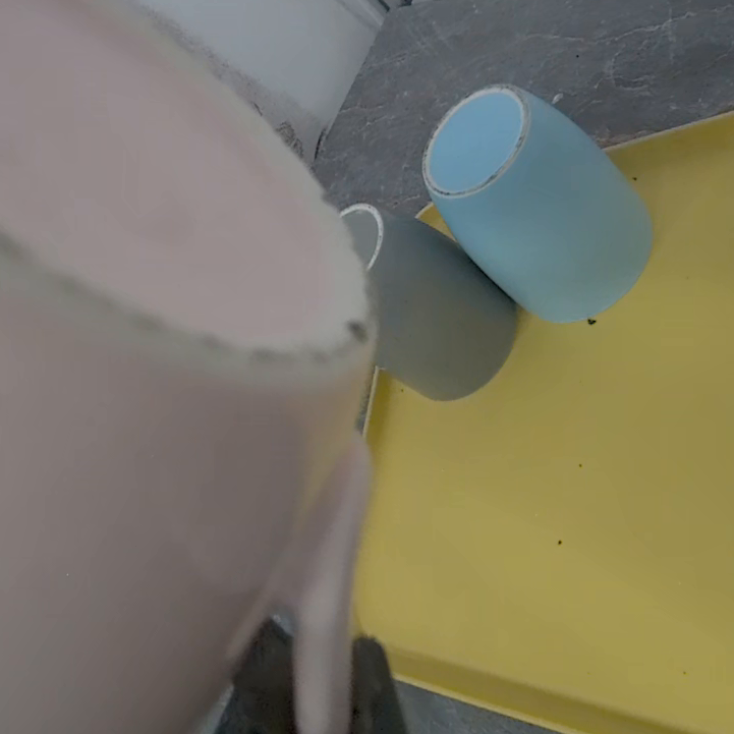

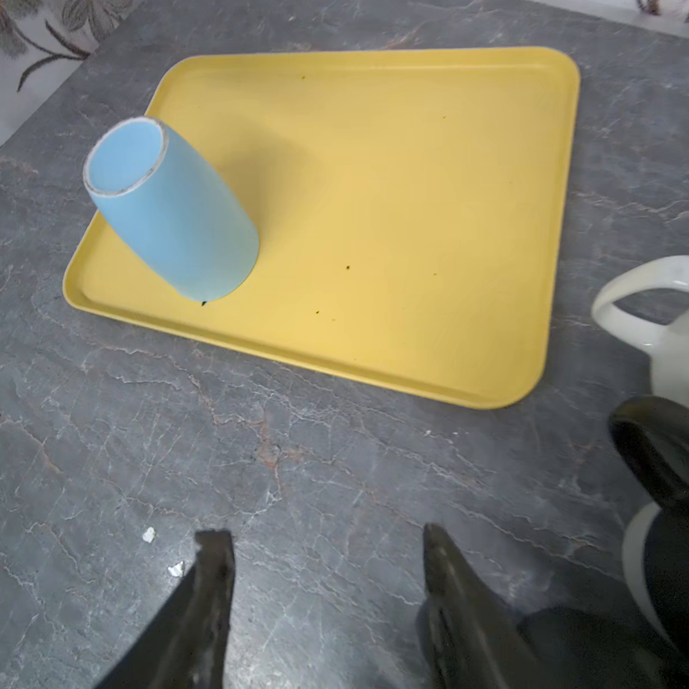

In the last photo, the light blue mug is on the left.
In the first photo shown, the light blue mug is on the right.
